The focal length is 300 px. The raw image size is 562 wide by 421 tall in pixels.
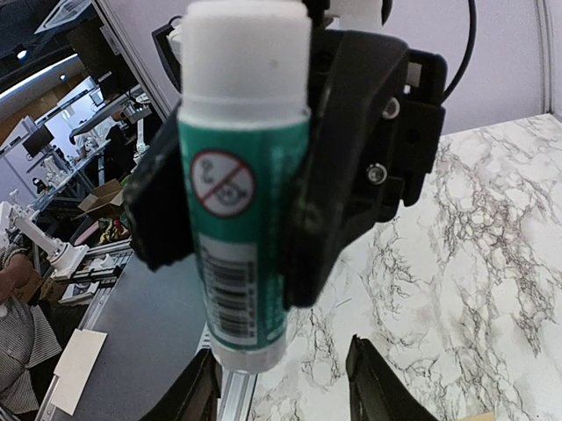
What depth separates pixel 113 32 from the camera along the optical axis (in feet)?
2.067

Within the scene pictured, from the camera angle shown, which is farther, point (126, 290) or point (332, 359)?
point (126, 290)

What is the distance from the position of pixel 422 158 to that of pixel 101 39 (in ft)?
3.354

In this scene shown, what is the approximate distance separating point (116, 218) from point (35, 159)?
4.457ft

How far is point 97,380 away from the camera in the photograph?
0.499 m

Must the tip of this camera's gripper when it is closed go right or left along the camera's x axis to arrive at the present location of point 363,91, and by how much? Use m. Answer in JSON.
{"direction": "right", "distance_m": 0.017}

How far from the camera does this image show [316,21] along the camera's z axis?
102 mm

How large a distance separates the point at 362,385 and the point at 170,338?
1.766ft

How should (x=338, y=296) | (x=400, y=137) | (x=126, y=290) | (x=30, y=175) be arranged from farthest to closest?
(x=30, y=175) → (x=126, y=290) → (x=338, y=296) → (x=400, y=137)

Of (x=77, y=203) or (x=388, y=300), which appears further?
(x=77, y=203)

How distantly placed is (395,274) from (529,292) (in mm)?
212

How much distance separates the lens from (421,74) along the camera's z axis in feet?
0.316

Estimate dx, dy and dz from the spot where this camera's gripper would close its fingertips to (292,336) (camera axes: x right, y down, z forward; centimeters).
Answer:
(2.8, 14.1, 33.8)

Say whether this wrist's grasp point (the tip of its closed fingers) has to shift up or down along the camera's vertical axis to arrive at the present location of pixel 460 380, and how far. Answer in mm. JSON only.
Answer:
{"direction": "down", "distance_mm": 153}

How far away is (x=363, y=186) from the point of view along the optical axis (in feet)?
0.305

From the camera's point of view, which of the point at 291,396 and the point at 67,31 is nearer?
the point at 291,396

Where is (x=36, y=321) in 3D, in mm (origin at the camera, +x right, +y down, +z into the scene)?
(-820, 388, 774)

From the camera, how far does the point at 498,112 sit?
0.626 meters

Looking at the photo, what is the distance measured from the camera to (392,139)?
0.304 feet

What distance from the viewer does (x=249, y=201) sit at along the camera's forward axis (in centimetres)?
4.0

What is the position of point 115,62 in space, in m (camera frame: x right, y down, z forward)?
(-0.510, -0.471, 0.807)

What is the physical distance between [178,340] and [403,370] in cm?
39.3

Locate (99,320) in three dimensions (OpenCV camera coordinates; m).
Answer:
(-0.445, 0.285, 0.652)

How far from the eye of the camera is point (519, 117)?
61.8cm

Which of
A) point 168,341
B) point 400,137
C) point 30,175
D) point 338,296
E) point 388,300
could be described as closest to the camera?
point 400,137

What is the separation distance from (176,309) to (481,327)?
54.3 centimetres

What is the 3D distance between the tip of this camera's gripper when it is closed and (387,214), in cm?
6.8
